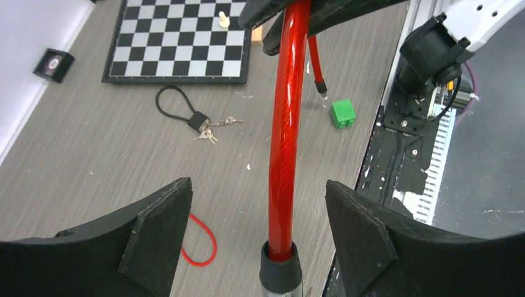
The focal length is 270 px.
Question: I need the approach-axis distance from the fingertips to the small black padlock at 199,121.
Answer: 29.3 cm

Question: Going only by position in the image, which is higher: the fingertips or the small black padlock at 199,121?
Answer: the small black padlock at 199,121

